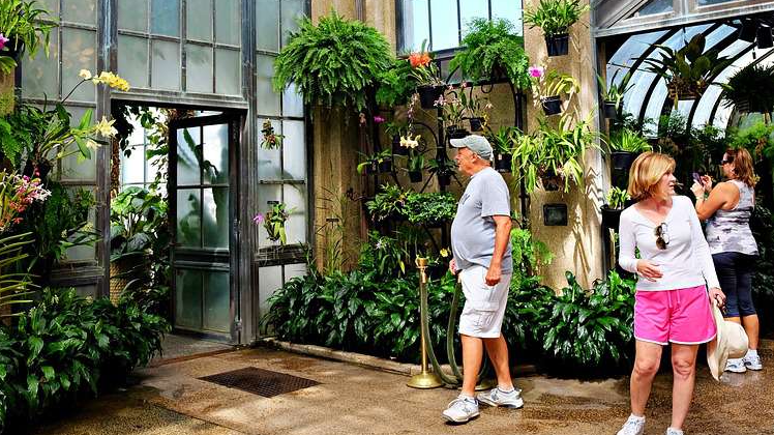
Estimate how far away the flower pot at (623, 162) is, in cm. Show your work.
Edge pixels: (610, 153), (641, 153)
Actual size ~ 24.1 cm
Apparent size = 641 - 610 = 31 px
Focal length ~ 760 px
Depth = focal length * actual size / apparent size = 760 * 24.1 / 31 = 590.8 cm
